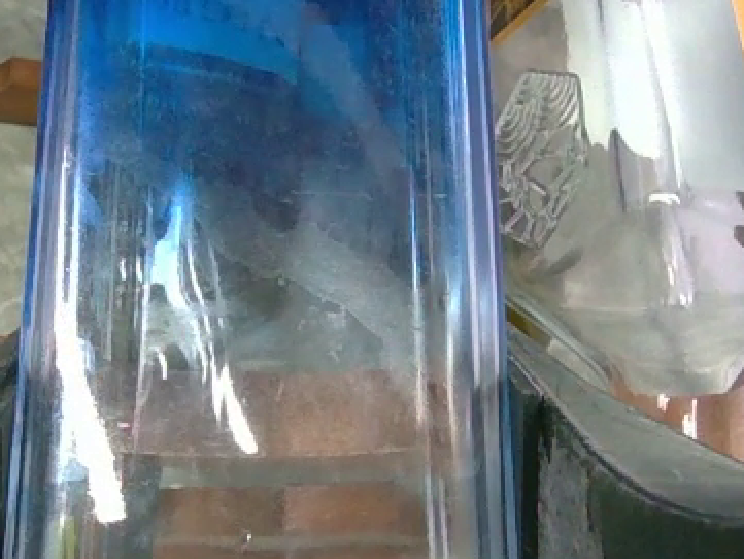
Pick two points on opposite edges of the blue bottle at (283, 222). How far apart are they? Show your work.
Real size ≈ 5.8 cm
Edge pixels: (34, 222), (495, 222)
Size in the image = 495 - 34 = 461 px
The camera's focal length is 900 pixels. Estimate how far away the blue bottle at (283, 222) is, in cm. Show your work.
Depth = focal length × real size / size in the image = 900 × 5.8 / 461 = 11.3 cm
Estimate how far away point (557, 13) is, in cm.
19.2
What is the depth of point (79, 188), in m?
0.111
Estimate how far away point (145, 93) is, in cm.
11.4
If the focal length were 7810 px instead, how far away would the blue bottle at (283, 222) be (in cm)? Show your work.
Depth = focal length × real size / size in the image = 7810 × 5.8 / 461 = 98.3 cm
